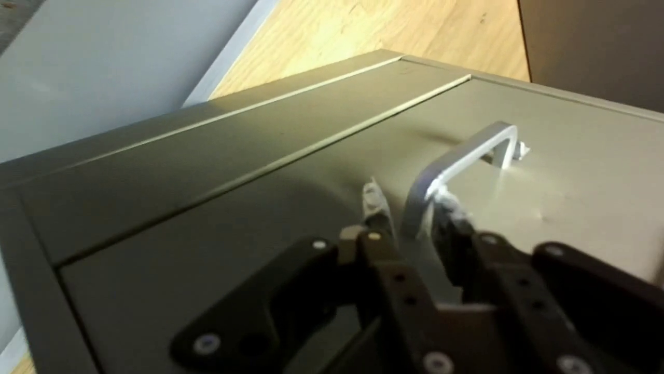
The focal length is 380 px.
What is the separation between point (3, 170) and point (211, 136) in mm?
120

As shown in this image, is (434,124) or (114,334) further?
(434,124)

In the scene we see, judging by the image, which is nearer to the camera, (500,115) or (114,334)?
(114,334)

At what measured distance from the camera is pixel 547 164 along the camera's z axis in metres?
0.219

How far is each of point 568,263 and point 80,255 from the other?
187mm

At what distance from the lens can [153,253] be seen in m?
0.164

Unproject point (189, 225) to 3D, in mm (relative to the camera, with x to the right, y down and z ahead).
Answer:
(-69, 18, 180)

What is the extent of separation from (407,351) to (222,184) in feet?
0.521

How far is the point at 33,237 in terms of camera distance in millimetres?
173

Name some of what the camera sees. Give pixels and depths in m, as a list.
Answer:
- metal handle (462, 155): 0.179 m

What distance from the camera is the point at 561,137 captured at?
0.243 meters

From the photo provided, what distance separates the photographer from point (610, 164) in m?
0.217

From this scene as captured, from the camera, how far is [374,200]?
0.159 m

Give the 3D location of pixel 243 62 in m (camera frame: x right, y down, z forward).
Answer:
(-0.077, -0.104, 0.318)

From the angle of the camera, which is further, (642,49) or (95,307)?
(642,49)

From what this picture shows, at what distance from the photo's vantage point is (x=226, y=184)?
20.8 cm

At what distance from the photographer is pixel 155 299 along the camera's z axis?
14.4 centimetres

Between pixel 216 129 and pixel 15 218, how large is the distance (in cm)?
12.3
